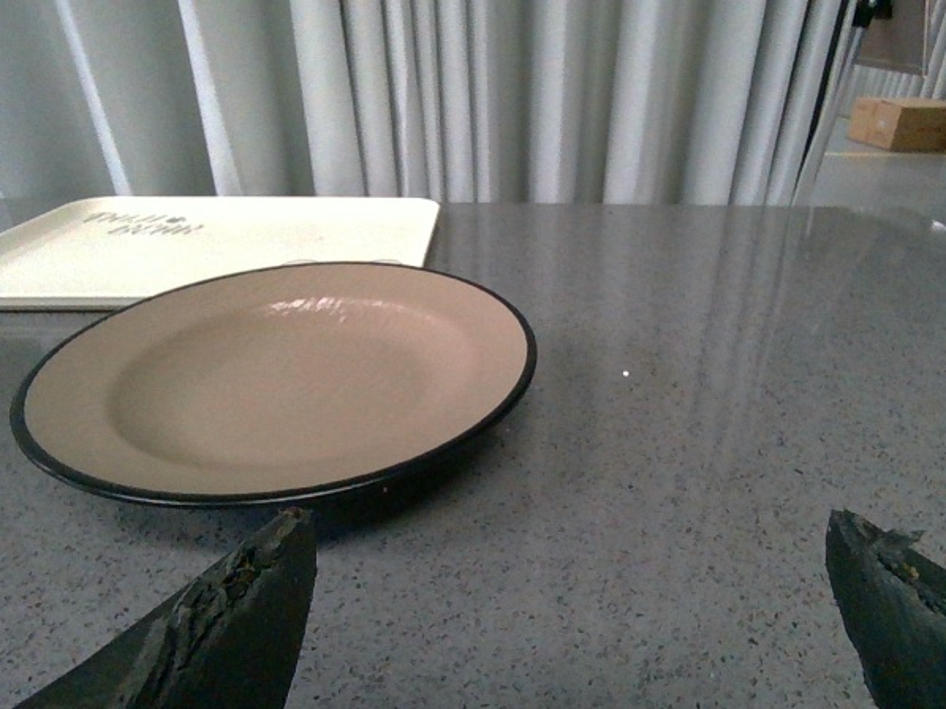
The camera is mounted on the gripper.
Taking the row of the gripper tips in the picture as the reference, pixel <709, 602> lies below it.
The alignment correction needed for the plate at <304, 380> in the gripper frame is 11 cm left and 9 cm down.
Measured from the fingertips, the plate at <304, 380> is 25 cm away.
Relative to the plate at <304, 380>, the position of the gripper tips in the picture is lower.
